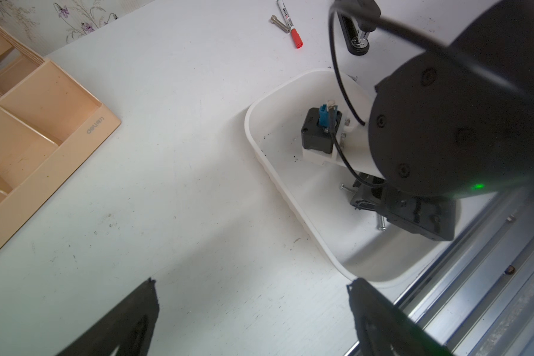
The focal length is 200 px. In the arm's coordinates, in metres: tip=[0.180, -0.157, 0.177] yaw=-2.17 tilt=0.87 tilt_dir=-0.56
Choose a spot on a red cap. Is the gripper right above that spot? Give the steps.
Red cap: pixel (297, 39)
Spot straight below the gripper: (261, 274)
Gap right in the image ≈ 0.074 m
Gap up in the image ≈ 0.384 m
Image right, in the arm's axes = (cos(yaw), sin(yaw)) = (cos(-2.17), sin(-2.17)) = (-0.564, -0.826)
Image up, in the arm's axes = (-sin(yaw), cos(yaw)) = (0.826, -0.564)
Move = gap right × image right + gap up × image up = 0.074 × (-0.564, -0.826) + 0.384 × (0.826, -0.564) = (0.275, -0.278) m
Target = tip + move = (0.180, -0.157) + (0.275, -0.278) = (0.455, -0.435) m
Distance to move = √(0.275² + (-0.278)²) = 0.391 m
Lined up (within 0.02 m)? 0.391 ≥ 0.02, so no
